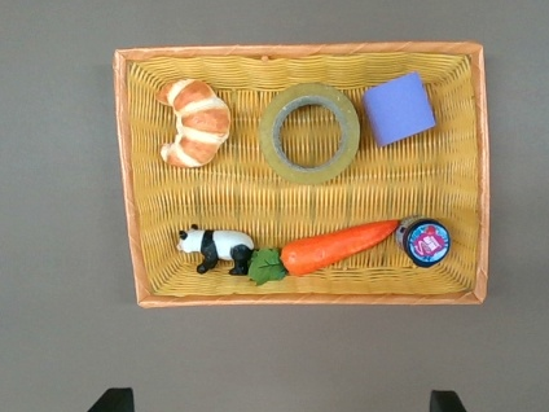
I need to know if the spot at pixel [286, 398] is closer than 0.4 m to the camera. no
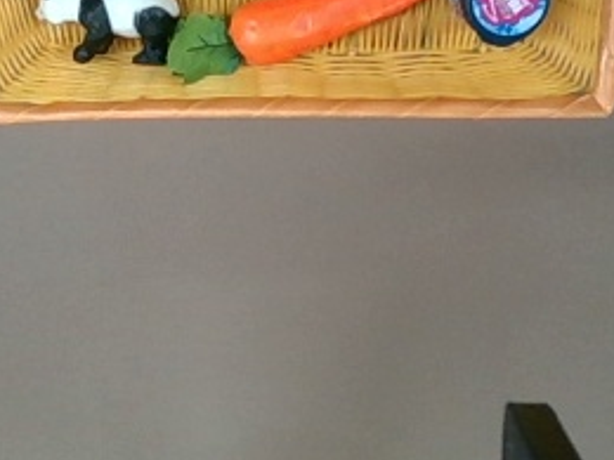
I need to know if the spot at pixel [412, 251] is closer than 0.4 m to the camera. no
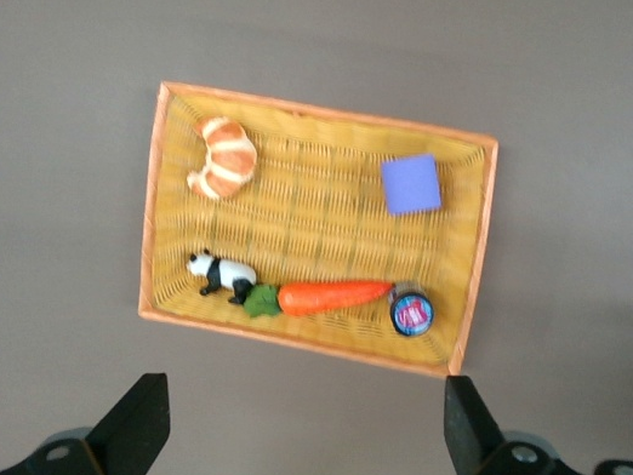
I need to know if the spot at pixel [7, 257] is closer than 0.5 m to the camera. no
